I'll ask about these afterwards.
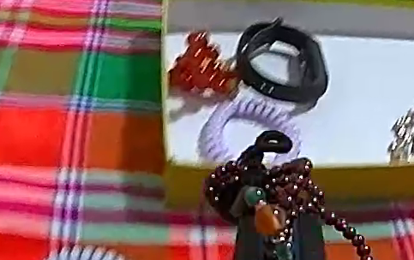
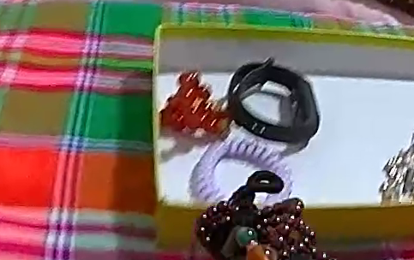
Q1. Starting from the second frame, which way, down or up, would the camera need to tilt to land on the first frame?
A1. down

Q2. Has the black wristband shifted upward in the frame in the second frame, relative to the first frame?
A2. no

